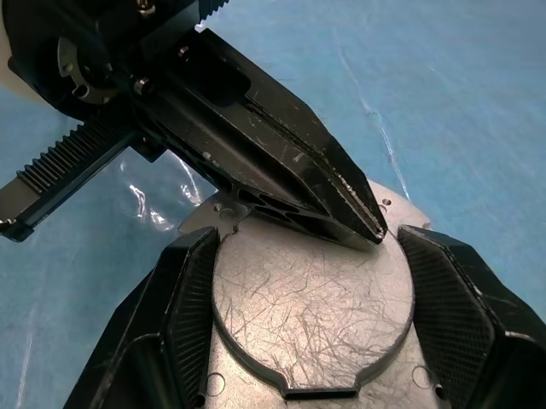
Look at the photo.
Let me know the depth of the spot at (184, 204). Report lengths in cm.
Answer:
approx. 15.0cm
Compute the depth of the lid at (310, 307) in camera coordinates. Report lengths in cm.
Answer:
approx. 8.1cm
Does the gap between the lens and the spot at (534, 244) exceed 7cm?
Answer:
yes
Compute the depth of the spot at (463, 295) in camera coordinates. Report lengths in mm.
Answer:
approx. 68mm
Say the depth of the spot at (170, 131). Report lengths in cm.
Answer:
approx. 8.0cm
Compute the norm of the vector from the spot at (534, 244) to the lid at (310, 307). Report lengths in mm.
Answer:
approx. 126mm
